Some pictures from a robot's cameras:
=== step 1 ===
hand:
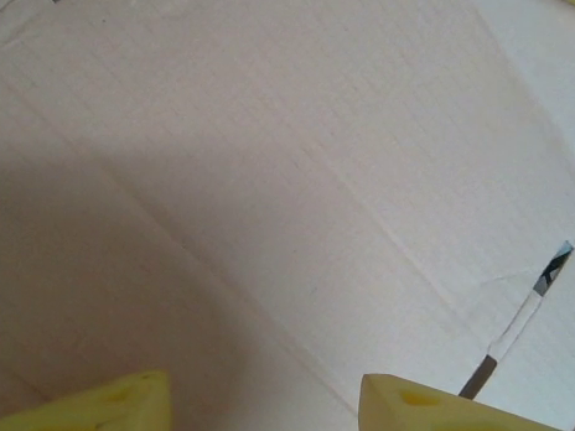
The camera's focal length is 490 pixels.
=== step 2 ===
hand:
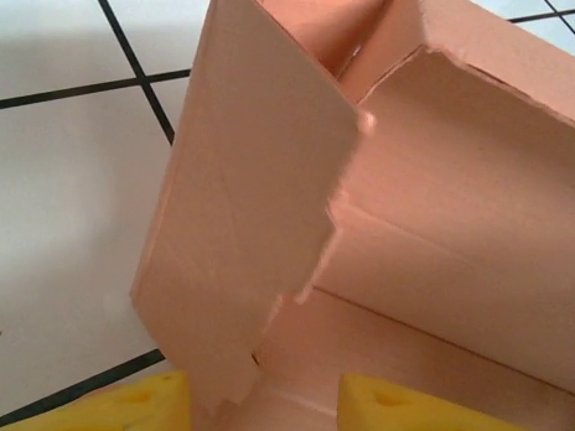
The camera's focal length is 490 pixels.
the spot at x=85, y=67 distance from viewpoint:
181 mm.
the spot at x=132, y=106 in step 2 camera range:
181 mm.
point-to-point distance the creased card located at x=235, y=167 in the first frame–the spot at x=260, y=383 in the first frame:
50 mm.
